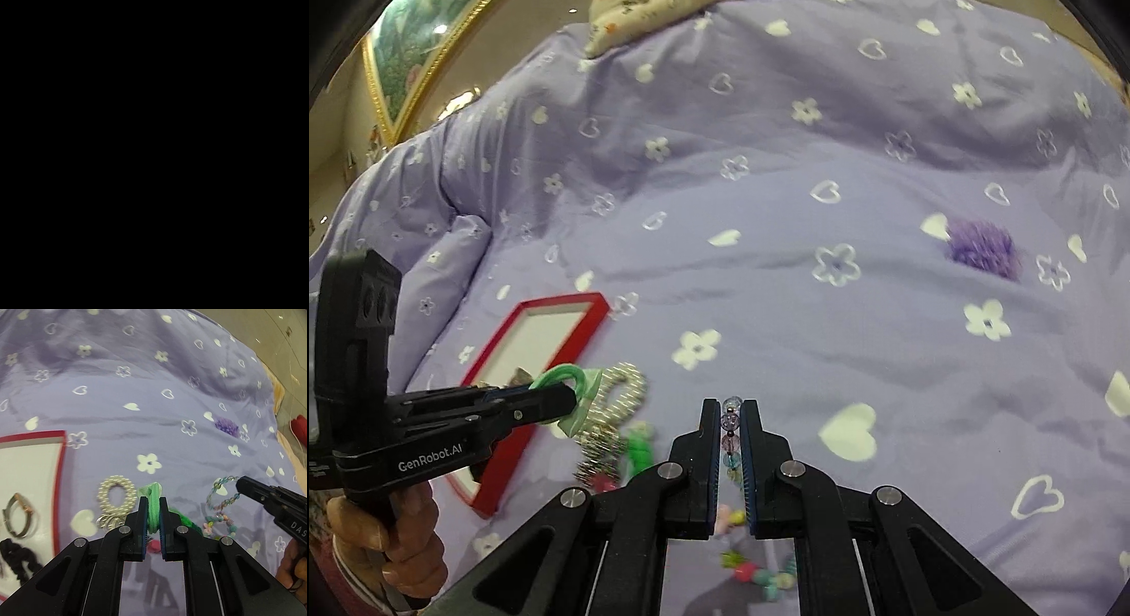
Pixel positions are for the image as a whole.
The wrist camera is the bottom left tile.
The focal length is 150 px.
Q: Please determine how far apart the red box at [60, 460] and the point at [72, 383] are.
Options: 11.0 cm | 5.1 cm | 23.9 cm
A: 23.9 cm
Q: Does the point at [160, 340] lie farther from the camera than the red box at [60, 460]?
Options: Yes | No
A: Yes
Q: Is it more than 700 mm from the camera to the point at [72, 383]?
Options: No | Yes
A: No
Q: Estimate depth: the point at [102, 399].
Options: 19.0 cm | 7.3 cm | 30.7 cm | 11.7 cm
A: 30.7 cm
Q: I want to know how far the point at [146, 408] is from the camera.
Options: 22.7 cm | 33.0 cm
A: 33.0 cm
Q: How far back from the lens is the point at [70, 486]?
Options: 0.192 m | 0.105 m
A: 0.192 m
